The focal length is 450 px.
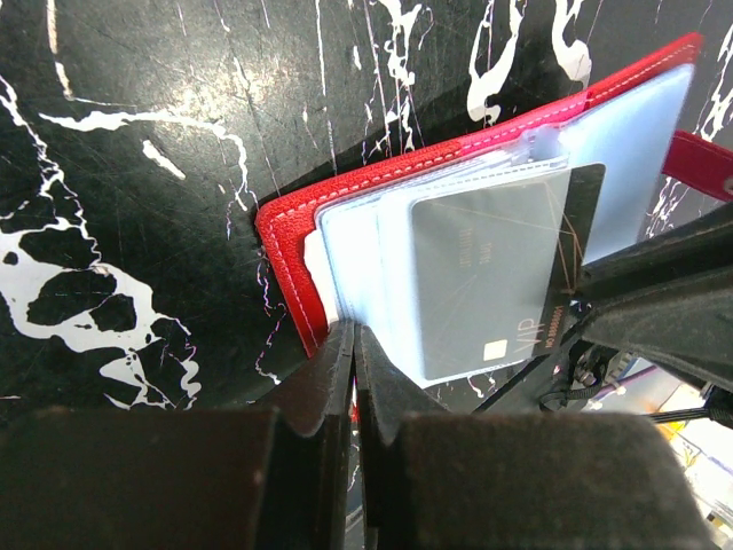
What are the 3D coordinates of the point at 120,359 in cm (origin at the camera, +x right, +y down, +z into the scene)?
(-5.9, 2.0, 11.0)

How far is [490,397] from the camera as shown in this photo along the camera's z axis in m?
0.265

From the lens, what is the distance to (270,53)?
96 mm

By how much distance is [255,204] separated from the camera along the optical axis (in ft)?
0.366

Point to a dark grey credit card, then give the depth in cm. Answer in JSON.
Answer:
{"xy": [504, 269], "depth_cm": 14.1}

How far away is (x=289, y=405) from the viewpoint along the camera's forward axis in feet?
0.258

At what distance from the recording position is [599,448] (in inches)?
1.27

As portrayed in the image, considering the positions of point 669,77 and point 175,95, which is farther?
point 669,77

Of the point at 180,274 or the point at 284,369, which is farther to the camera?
the point at 284,369

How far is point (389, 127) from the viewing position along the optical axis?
0.409 ft

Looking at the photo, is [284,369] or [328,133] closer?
[328,133]

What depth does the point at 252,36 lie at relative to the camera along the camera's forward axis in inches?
3.64

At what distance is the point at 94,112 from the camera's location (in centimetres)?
8.3

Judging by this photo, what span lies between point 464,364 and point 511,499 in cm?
14.2

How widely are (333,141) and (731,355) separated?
5.31 inches

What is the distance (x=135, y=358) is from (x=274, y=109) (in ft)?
0.229

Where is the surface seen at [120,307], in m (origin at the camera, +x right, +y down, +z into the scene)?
(-0.055, 0.007, 0.104)

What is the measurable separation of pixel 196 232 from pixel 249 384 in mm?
56
